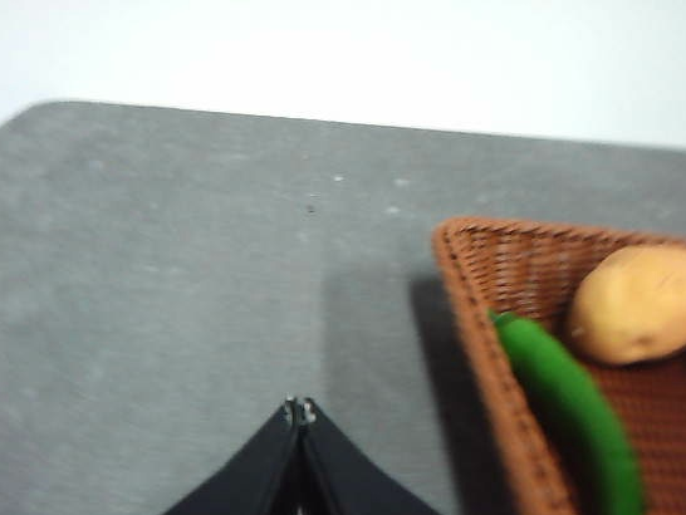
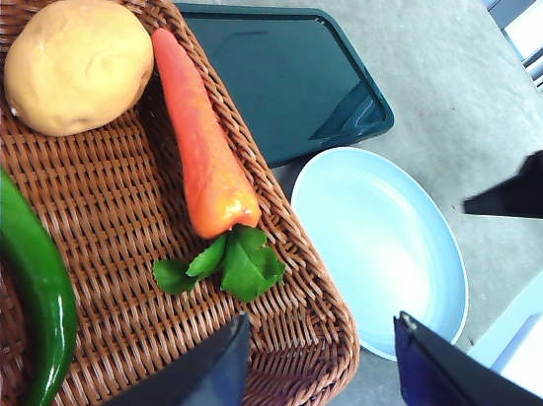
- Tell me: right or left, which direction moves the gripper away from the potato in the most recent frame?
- right
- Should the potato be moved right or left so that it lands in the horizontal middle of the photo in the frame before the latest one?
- left
